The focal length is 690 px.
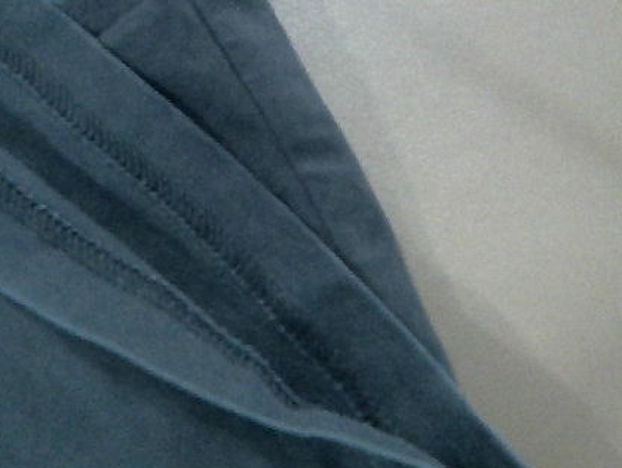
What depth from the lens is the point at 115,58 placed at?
6.48 inches

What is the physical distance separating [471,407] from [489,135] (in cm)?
6.2

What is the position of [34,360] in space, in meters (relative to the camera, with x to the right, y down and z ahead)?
(-0.069, 0.031, 0.169)

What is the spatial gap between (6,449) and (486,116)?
0.141 metres

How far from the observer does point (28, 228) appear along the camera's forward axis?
6.51 inches

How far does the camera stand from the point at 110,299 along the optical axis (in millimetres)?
159

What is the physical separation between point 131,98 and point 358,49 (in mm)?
58

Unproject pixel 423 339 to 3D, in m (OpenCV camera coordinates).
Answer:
(0.025, 0.024, 0.160)

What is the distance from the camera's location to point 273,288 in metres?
0.158

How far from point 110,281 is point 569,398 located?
0.354ft

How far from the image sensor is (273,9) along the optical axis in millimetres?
173

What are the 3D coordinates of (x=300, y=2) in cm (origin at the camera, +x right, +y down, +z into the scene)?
(-0.3, -5.9, 17.2)

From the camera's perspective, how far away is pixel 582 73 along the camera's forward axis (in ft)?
0.535

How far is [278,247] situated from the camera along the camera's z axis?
6.25 inches

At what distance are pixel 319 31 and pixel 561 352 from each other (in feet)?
0.312

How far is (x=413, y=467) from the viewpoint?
15.2 cm

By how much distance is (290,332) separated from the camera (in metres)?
0.157
